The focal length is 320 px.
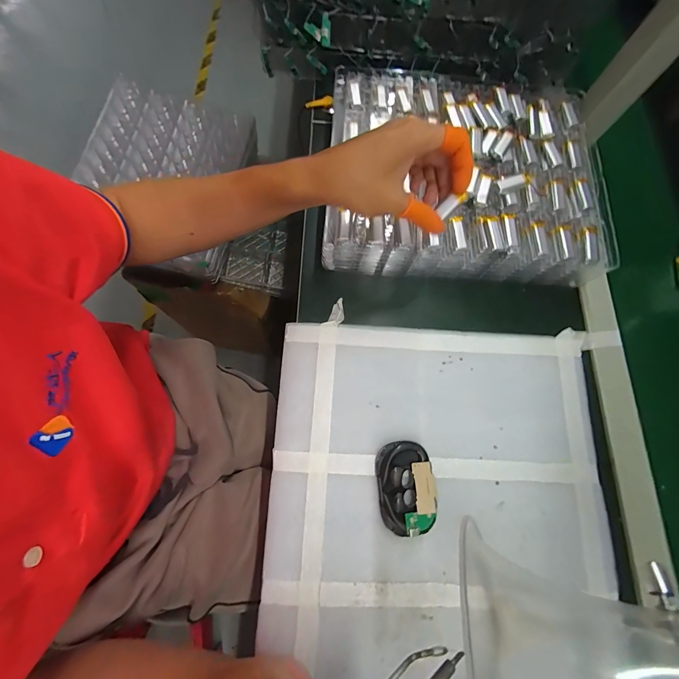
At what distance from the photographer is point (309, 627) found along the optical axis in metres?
0.28

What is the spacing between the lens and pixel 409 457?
32.1 cm

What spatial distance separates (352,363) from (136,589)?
1.106 feet

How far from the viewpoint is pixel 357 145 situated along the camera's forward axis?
0.24m

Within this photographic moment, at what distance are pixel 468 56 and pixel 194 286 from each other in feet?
1.94

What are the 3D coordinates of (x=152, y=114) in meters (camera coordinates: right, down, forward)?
(-0.354, -0.426, 0.602)

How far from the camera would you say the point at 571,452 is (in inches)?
13.10

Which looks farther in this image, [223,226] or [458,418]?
[458,418]

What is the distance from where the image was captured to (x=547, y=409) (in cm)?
34.5

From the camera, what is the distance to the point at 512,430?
13.35 inches

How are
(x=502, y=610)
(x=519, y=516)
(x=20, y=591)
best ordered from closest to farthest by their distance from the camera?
(x=20, y=591) → (x=502, y=610) → (x=519, y=516)

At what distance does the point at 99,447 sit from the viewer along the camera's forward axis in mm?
261

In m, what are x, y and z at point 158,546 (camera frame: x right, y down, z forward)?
(-0.208, 0.237, 0.366)

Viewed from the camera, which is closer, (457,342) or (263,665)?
(263,665)

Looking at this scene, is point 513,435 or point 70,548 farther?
point 513,435

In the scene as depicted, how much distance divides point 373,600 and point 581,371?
32.6 centimetres

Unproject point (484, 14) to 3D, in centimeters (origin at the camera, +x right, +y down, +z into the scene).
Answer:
(18.3, -41.1, 40.4)

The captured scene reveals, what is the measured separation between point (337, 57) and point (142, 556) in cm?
68.1

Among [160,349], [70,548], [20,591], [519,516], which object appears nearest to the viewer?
[20,591]

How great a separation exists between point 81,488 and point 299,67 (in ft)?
1.84

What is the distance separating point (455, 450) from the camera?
0.33 m

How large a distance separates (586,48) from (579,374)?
438mm

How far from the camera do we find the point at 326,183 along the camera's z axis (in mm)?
247
